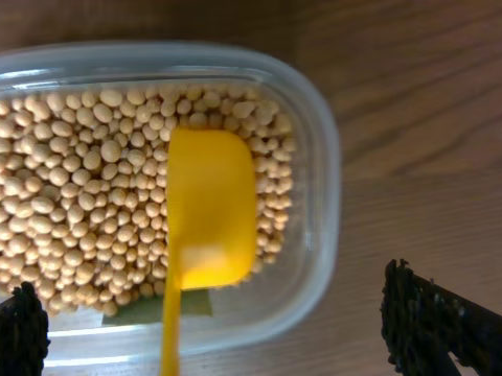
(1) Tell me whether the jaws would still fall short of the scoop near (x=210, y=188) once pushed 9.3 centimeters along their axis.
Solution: nope
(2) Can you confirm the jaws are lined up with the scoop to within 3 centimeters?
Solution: yep
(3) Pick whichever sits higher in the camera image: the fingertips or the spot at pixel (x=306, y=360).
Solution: the fingertips
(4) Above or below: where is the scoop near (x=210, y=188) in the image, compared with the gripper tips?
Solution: above
